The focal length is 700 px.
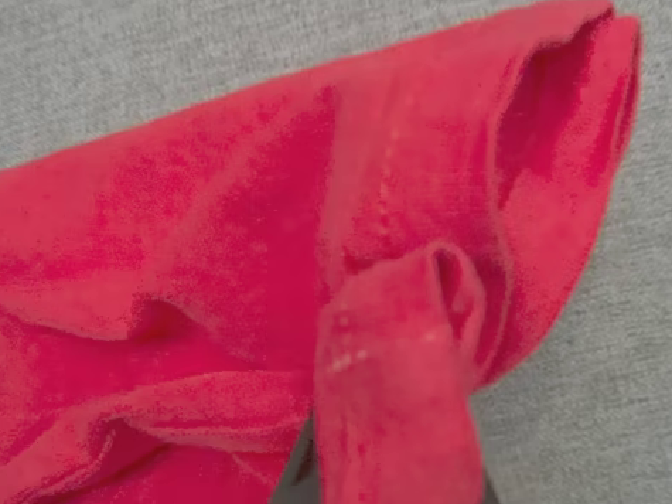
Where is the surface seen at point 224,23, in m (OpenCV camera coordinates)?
(-0.025, -0.051, 0.160)

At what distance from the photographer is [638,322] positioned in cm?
12.7

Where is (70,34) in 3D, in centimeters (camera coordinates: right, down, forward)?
(-6.2, -5.1, 16.9)

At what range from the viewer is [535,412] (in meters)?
0.13

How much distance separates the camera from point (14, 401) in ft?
0.46

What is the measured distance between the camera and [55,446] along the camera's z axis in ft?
0.43

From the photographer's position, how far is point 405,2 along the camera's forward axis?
15.2 centimetres

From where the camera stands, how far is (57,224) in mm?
144

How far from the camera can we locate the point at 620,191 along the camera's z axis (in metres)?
0.13

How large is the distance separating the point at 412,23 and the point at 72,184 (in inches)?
3.06

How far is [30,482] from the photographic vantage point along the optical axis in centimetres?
13.2

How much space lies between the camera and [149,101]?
15.9 cm

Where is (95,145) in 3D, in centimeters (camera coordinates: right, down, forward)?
(-4.9, -2.2, 14.6)
